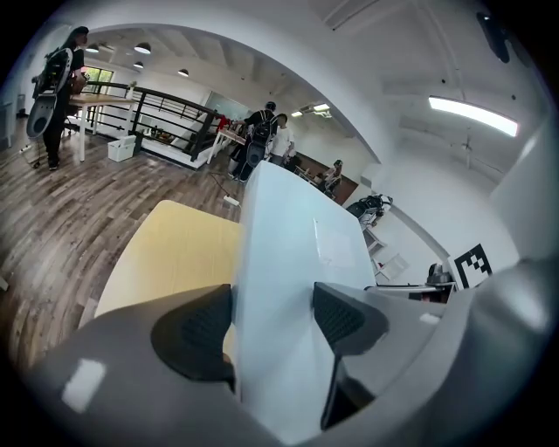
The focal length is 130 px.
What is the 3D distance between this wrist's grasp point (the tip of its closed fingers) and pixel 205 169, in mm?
2720

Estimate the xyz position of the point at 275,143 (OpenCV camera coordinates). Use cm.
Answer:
(-4.2, -177.3, 271.9)

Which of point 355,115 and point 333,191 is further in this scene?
point 333,191

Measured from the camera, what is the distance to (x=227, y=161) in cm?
334.6

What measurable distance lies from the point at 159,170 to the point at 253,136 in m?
1.634

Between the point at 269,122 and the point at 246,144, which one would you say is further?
the point at 246,144

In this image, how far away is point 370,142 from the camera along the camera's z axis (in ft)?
7.472

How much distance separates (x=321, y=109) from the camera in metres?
3.488

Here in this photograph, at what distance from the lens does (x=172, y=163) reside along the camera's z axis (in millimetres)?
1749

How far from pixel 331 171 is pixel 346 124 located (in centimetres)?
132.4

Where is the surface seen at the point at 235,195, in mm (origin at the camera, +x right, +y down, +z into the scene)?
(-683, -440, 2068)

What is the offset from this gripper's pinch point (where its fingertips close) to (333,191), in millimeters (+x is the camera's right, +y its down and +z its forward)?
(1570, -918, 3413)

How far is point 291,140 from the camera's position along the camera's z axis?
8.975 feet

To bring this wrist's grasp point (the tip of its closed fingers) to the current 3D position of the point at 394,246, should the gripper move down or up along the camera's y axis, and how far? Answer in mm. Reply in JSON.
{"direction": "down", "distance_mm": 482}

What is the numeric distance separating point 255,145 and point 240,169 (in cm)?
62.3

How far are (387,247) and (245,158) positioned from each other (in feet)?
11.751

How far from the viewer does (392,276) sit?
2099mm

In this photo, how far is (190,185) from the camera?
1.615 meters

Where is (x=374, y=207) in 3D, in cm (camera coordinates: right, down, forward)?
(182.7, -27.9, 216.1)

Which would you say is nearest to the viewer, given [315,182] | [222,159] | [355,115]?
[355,115]

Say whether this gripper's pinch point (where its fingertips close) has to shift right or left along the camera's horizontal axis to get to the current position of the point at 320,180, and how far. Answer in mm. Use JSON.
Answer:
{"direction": "right", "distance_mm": 1399}

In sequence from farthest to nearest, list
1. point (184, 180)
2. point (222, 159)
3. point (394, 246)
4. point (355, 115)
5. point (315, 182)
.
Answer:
point (315, 182) > point (222, 159) > point (394, 246) > point (355, 115) > point (184, 180)

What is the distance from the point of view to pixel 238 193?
2.182m

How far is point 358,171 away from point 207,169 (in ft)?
13.917

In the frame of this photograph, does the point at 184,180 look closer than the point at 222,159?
Yes

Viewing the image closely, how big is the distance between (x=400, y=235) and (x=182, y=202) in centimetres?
390.6

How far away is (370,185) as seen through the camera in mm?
2891
